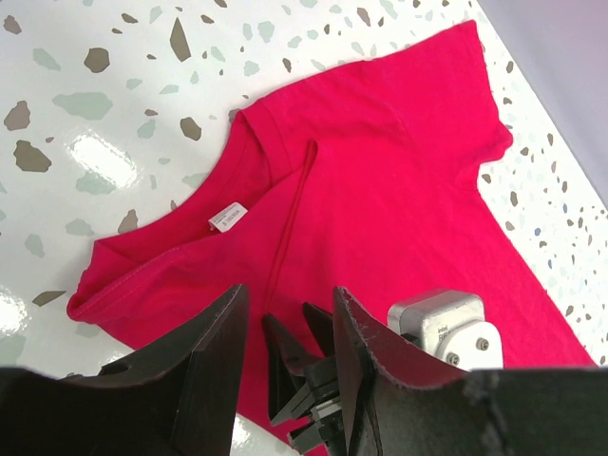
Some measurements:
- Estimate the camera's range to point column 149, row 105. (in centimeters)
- 27.3 cm.
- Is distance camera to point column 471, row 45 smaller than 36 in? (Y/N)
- Y.
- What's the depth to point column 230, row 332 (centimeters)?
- 10.7 cm.
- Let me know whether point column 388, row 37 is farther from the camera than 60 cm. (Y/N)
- N.
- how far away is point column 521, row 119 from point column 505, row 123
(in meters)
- 0.036 m.
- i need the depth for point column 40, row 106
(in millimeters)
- 241 mm.
